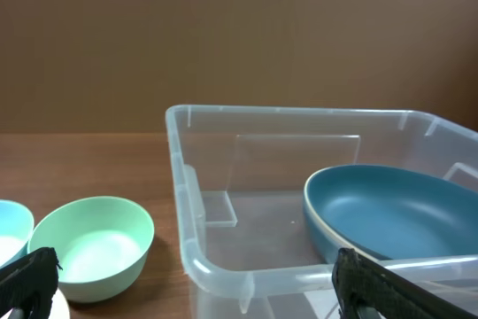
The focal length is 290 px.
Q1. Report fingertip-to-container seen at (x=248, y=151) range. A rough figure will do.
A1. 32 centimetres

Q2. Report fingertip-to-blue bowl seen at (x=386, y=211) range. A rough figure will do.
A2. 37 centimetres

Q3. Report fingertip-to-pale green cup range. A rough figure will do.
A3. 28 centimetres

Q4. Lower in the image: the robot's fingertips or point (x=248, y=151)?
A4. the robot's fingertips

